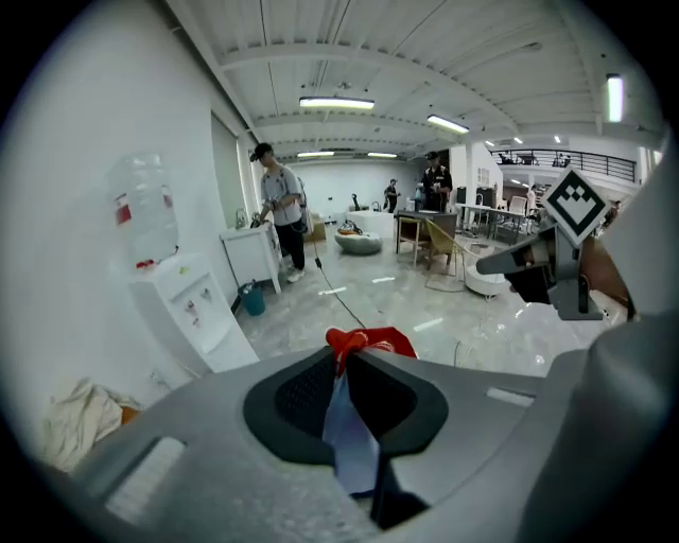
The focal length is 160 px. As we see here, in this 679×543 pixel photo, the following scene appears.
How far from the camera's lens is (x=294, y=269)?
2152mm

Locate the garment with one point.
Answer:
(346, 422)

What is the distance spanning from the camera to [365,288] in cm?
169.1

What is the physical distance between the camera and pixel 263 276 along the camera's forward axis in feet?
5.52

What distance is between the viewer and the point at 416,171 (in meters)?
5.01

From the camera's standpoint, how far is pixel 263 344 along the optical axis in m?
1.10

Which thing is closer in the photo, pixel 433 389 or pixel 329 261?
pixel 433 389

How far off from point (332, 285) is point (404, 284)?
80.9 centimetres

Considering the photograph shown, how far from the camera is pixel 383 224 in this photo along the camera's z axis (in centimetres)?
332.7

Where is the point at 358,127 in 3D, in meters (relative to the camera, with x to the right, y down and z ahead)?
(0.509, -3.423, 3.150)

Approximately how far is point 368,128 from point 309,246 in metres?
3.31

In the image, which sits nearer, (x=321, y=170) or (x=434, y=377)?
(x=434, y=377)

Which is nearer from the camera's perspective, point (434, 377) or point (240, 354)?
point (434, 377)

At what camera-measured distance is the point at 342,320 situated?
1278 millimetres

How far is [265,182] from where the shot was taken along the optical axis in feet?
5.04

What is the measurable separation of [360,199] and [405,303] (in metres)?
4.73

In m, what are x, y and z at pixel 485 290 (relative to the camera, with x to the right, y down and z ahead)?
(1.454, 0.220, 1.232)

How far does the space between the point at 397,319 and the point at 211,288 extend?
49.81 inches
